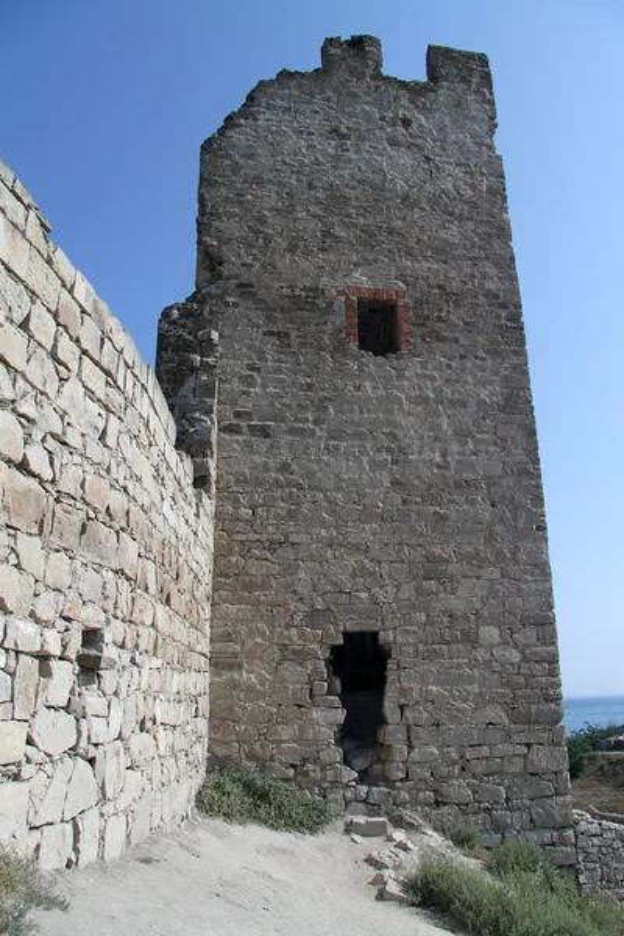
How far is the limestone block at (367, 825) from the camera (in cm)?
678.9
